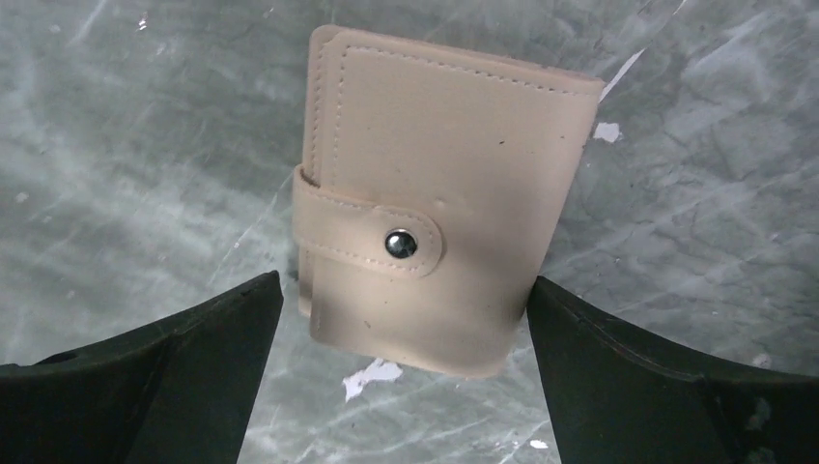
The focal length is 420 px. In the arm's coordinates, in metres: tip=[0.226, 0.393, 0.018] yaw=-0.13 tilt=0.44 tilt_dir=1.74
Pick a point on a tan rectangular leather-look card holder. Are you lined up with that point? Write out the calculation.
Tan rectangular leather-look card holder: pixel (447, 130)
Where the gripper would land: (400, 282)
Offset right in the picture ≈ 0.017 m
Offset up in the picture ≈ 0.059 m
Picture right, in the arm's axes = (cos(yaw), sin(yaw)) = (cos(-0.13), sin(-0.13)) = (0.992, -0.130)
Picture up, in the arm's axes = (-sin(yaw), cos(yaw)) = (0.130, 0.992)
Move = offset right × picture right + offset up × picture up = 0.017 × (0.992, -0.130) + 0.059 × (0.130, 0.992) = (0.025, 0.056) m
New position = tip + move = (0.226, 0.393) + (0.025, 0.056) = (0.251, 0.449) m
Distance to move = √(0.025² + 0.056²) = 0.061 m
Lined up (within 0.02 m)? 0.061 ≥ 0.02, so no
